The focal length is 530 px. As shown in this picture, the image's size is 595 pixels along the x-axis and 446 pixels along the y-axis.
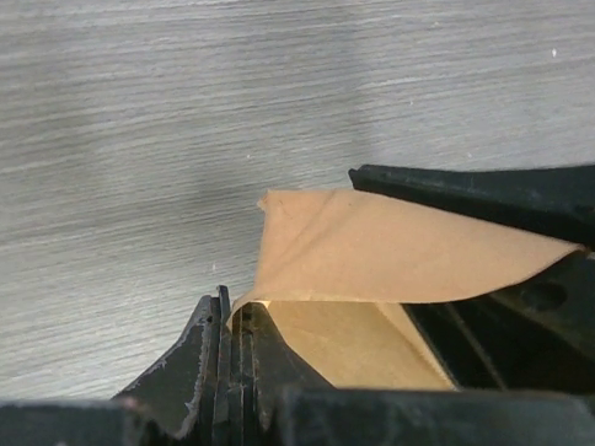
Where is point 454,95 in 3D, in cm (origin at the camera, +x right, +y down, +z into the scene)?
(9.4, -7.8, 33.7)

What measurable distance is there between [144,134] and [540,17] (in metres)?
0.263

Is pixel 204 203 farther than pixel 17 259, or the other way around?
pixel 204 203

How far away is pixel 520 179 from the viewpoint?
15.3cm

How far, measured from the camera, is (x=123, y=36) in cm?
25.5

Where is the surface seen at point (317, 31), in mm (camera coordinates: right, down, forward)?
(10, -105, 297)

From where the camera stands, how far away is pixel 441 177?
0.546 ft

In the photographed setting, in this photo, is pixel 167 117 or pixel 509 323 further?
pixel 167 117

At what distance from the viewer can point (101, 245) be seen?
0.260 m

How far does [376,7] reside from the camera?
0.310m

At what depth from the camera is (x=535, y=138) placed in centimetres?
36.7

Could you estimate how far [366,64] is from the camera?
0.311m

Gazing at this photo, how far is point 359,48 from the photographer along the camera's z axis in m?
0.308

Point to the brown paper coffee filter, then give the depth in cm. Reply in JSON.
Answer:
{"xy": [387, 248], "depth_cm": 15.1}

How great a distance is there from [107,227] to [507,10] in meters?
0.275

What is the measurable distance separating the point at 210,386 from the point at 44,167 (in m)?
0.203

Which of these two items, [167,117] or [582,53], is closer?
[167,117]

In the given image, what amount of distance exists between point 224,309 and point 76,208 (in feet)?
0.511
